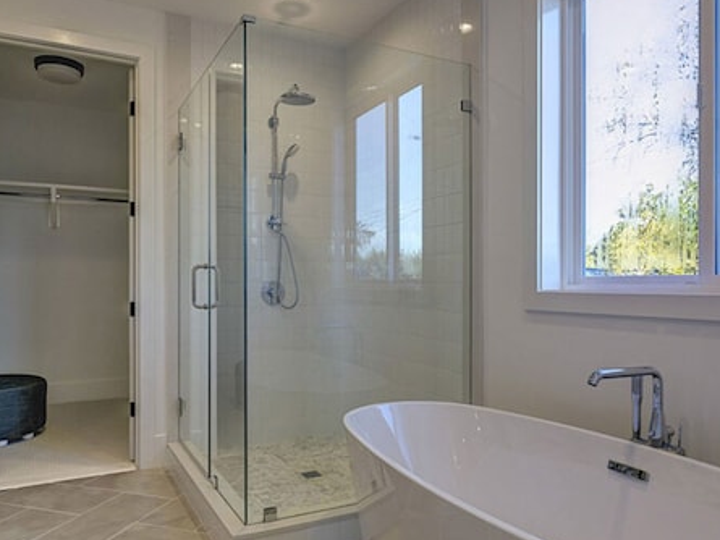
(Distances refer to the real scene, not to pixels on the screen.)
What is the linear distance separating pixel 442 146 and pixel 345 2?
1137mm

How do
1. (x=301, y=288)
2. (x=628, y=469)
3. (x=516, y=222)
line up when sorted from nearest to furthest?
(x=628, y=469)
(x=516, y=222)
(x=301, y=288)

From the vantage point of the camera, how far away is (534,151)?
7.65 ft

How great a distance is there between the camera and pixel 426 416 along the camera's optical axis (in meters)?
2.19

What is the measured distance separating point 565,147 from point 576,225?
34cm

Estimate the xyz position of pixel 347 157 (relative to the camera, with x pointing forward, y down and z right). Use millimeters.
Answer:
(3071, -638, -76)

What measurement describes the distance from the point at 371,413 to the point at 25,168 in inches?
169

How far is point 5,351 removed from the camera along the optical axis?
461 centimetres

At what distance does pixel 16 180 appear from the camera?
473 centimetres

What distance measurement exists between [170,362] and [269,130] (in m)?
1.57

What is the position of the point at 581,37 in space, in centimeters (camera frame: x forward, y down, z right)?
(234, -99, 94)

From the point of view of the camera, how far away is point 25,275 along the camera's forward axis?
472 cm

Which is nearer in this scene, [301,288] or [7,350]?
[301,288]

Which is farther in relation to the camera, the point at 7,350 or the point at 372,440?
the point at 7,350

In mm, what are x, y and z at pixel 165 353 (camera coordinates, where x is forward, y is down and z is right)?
(3272, 519, -1207)

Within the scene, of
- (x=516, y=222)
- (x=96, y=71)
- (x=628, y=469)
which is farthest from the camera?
(x=96, y=71)

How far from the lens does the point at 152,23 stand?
10.7ft

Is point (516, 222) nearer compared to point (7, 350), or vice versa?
point (516, 222)

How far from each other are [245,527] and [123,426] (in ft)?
7.91

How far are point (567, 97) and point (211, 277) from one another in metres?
1.89

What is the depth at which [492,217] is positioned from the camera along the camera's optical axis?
2.54m

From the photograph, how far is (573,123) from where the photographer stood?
233 cm

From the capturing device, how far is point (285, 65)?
2766 mm
